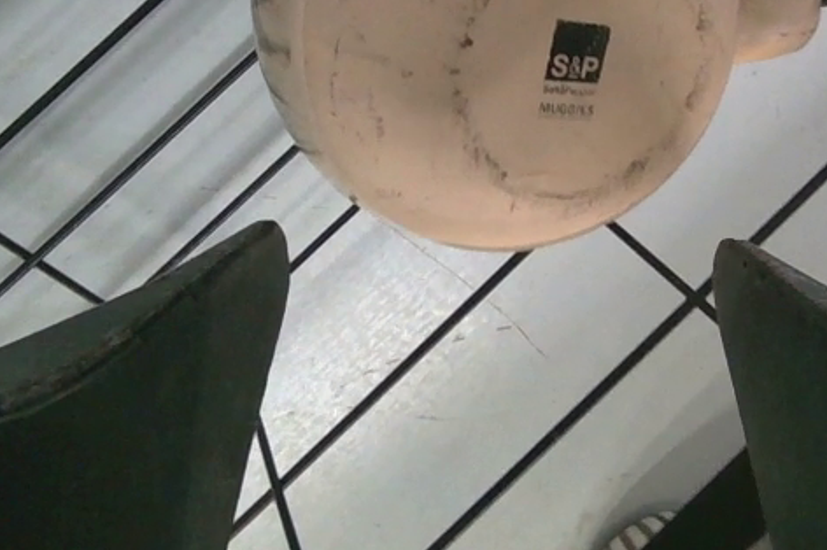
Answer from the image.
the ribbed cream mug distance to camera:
4.8 inches
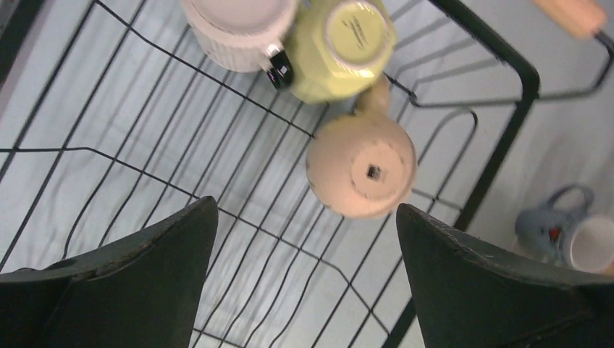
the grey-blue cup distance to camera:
14.9 inches
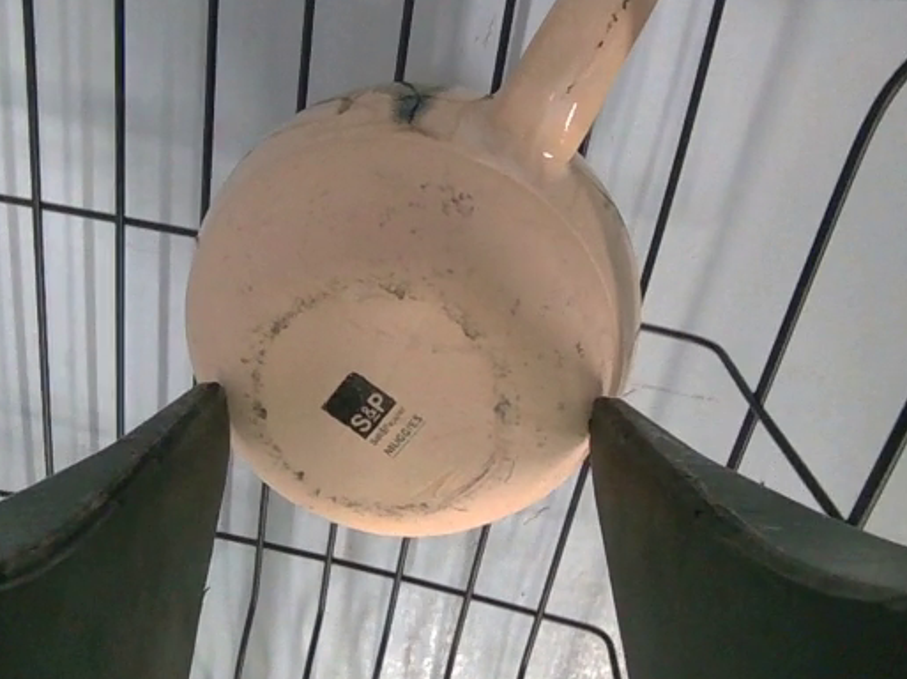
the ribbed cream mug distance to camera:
5.1 inches
